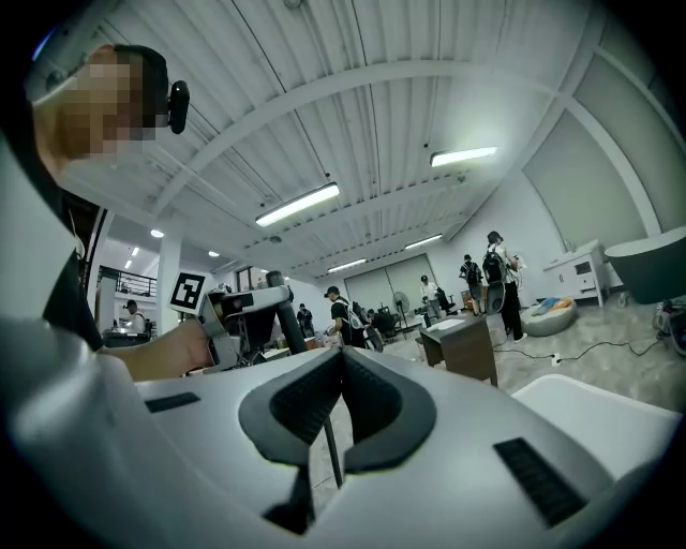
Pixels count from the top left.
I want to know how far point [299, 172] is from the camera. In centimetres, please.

~178.1 cm.

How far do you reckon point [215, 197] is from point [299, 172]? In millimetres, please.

~1145 mm.

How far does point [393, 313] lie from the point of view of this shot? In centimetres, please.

~462.8 cm.

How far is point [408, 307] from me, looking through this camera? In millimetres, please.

~4519 mm.

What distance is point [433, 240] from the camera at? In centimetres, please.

~469.5 cm.

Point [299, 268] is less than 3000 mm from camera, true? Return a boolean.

False

